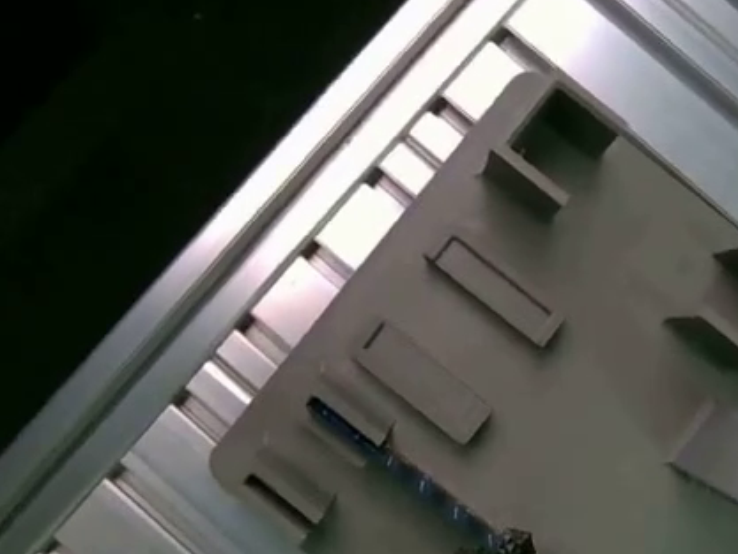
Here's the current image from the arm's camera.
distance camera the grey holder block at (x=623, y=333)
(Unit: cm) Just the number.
27.0

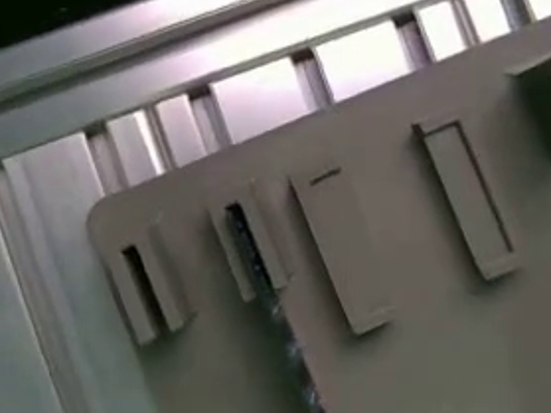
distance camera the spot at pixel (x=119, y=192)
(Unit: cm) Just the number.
27.8

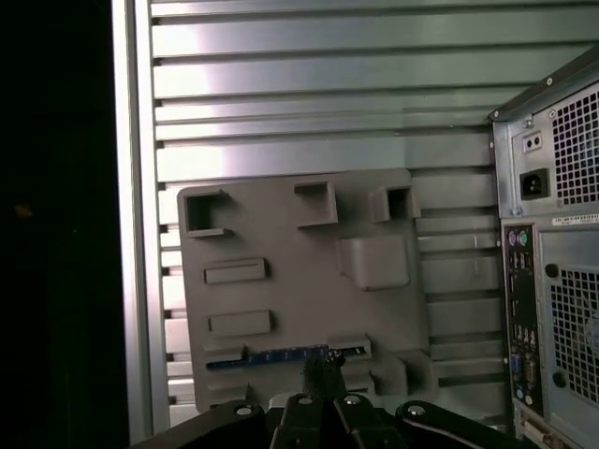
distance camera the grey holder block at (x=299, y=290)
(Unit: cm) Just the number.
33.9

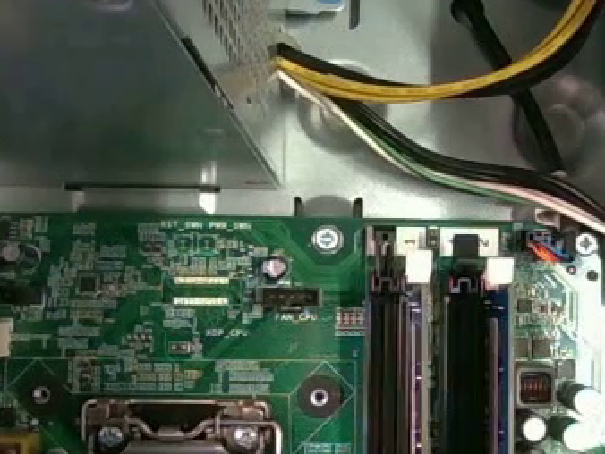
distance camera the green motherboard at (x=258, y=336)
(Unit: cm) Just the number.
19.7

